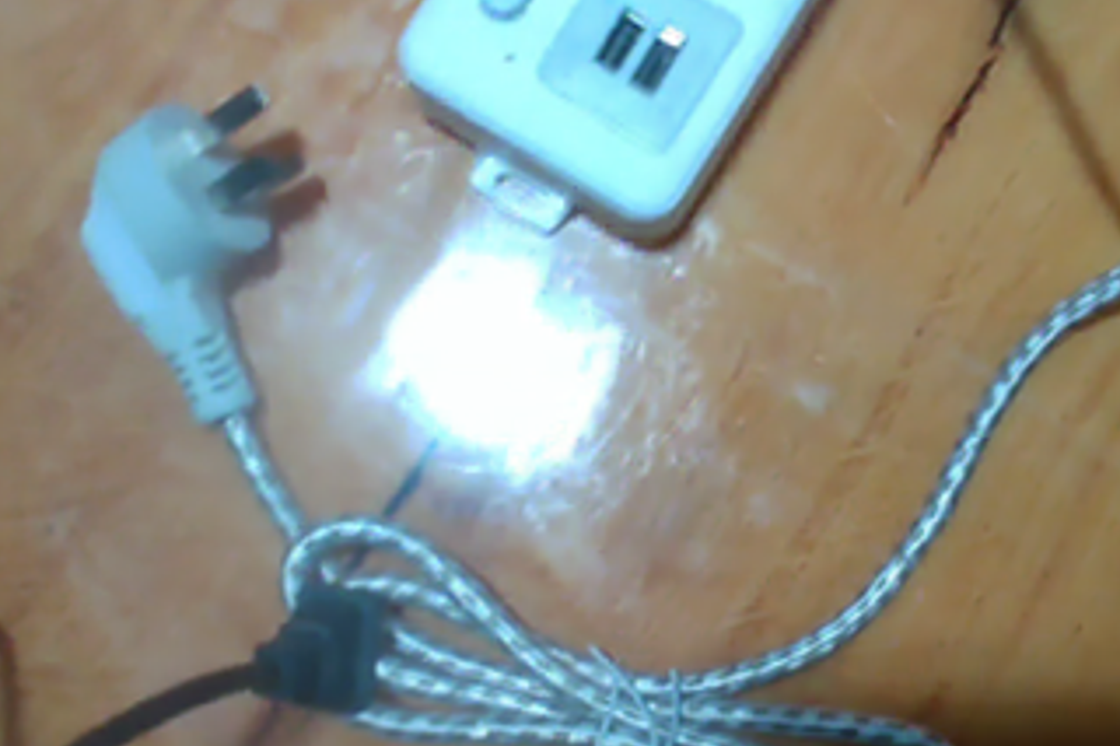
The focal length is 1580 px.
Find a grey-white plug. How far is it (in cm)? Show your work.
Pixel: (180, 190)
Opposite edges: (85, 225), (242, 258)
Size in pixels = sqrt((242 - 85)**2 + (258 - 225)**2) = 160 px
Real size ~ 3.5 cm
Distance from the camera = focal length * real size / size in pixels = 1580 * 3.5 / 160 = 34.6 cm
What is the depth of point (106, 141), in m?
0.372
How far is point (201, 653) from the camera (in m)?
0.367
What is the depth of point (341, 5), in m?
0.371
